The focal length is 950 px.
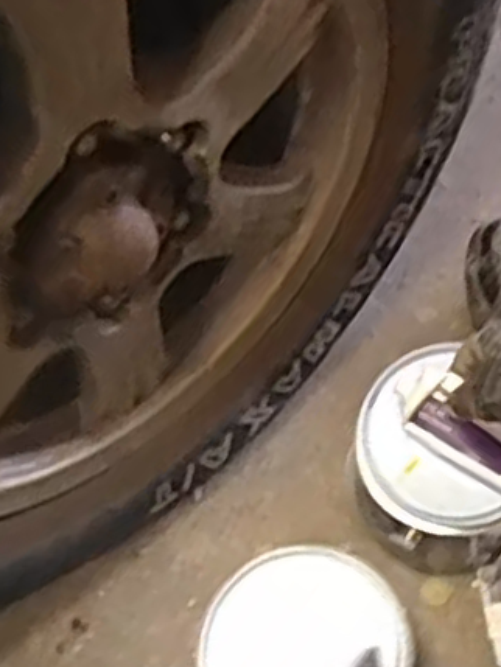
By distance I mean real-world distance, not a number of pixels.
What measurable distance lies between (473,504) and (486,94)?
495mm

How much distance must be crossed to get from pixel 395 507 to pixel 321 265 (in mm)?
205

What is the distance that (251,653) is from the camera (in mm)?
622

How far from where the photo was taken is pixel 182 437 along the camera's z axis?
761 mm

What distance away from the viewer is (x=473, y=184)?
941 mm

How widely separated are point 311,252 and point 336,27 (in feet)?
0.60

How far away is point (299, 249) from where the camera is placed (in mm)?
733

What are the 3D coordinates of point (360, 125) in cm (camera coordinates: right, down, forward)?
(7.8, -14.4, 67.6)

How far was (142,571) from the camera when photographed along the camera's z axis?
0.82 metres

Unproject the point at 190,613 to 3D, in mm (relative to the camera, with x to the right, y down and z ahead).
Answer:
(-51, 238, 793)

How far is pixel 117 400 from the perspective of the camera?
0.72m

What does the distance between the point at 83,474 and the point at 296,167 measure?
0.27 meters

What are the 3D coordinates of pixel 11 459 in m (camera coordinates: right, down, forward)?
(-0.161, 0.087, 0.661)

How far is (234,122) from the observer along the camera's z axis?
587mm

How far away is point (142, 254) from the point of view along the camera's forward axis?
1.850ft

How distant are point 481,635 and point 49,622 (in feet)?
1.21

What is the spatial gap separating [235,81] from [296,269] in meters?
0.21

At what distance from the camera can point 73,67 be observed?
1.526 ft
